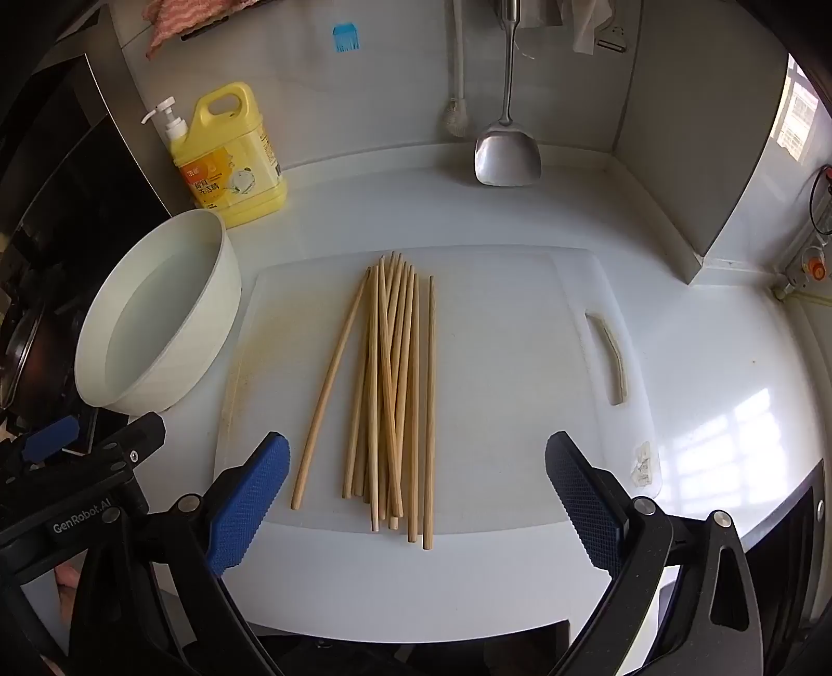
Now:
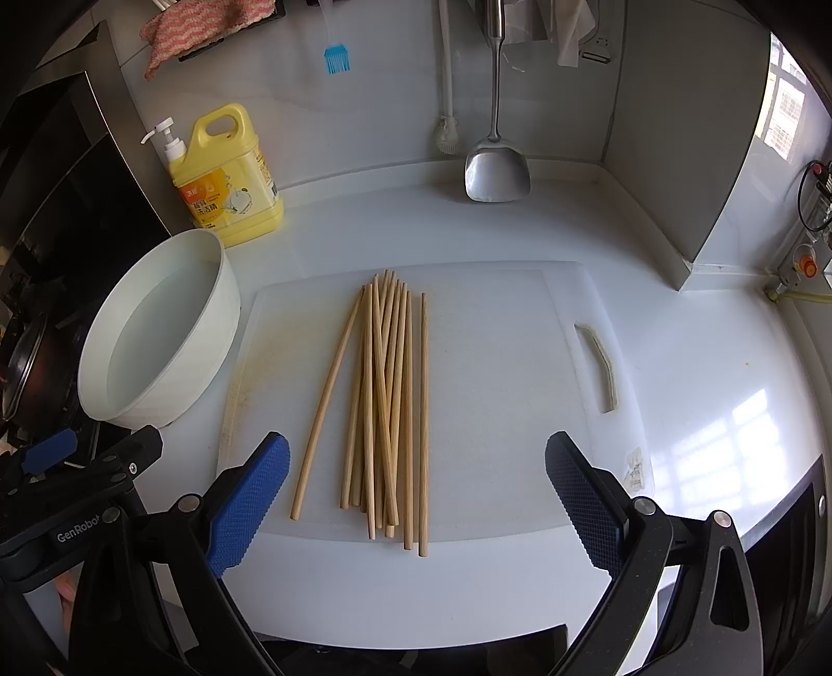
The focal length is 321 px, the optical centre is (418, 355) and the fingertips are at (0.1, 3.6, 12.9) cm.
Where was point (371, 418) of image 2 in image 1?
[375, 405]
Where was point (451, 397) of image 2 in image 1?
[458, 384]
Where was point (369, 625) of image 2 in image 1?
[370, 619]
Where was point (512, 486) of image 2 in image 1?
[518, 478]
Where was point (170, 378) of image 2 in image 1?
[168, 363]
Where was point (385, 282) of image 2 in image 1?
[392, 264]
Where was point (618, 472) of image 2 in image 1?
[623, 469]
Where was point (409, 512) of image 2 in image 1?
[414, 503]
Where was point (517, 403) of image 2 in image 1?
[526, 391]
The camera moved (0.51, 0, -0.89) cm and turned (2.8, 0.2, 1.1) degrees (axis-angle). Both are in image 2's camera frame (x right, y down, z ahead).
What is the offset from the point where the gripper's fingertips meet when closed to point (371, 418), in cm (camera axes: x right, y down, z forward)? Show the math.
Match in image 1: (375, 405)
Lens distortion: small
Corrected for the turn = (375, 405) rotated by (-2.8, -0.2, -1.1) degrees = (375, 422)
Parallax in x = 375 − 371 = 4 px, too small to triangulate
Estimated depth ≈ 24.7 cm
Right of the camera ≈ -3.7 cm
Down from the camera ≈ 5.0 cm
From the fingertips = (right, down, depth) − fingertips = (-3.7, 5.0, 24.7) − (0.1, 3.6, 12.9) = (-3.8, 1.4, 11.8) cm
Would the fingertips close on that exact spot? no
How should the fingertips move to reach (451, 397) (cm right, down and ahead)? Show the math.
Match in image 1: (458, 384)
Lens distortion: small
Corrected for the turn = (458, 384) rotated by (-2.8, -0.2, -1.1) degrees = (458, 399)
Parallax in x = 458 − 451 = 7 px, too small to triangulate
Estimated depth ≈ 26.4 cm
Right of the camera ≈ 2.8 cm
Down from the camera ≈ 3.6 cm
From the fingertips = (right, down, depth) − fingertips = (2.8, 3.6, 26.4) − (0.1, 3.6, 12.9) = (2.7, 0.0, 13.5) cm
Would the fingertips close on that exact spot? no
